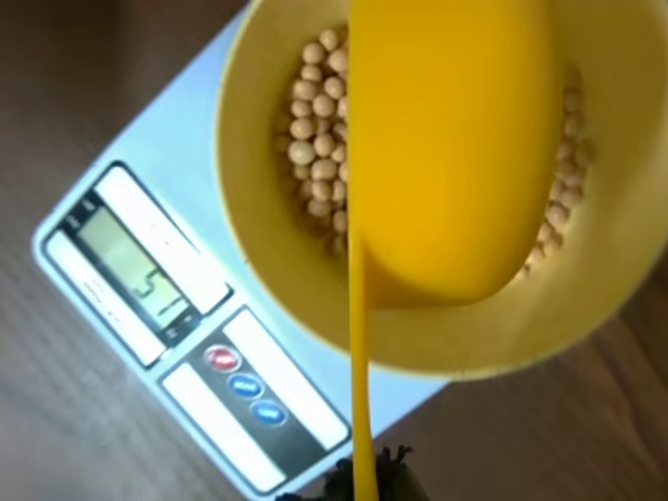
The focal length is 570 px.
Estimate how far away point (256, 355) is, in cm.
22.4
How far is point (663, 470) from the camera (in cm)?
23.5
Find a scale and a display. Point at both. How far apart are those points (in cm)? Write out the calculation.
Scale: at (136, 249), depth ≈ 22.2 cm
Display: at (146, 284), depth ≈ 22.5 cm
Difference across the image ≈ 1.4 cm
Depth difference = 22.5 - 22.2 = 0.3 cm
Distance = sqrt(difference across the image^2 + depth difference^2) = sqrt(1.4^2 + 0.3^2) = 1.4 cm
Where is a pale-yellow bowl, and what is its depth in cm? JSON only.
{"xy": [480, 340], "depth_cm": 16.3}
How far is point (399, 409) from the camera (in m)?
0.220
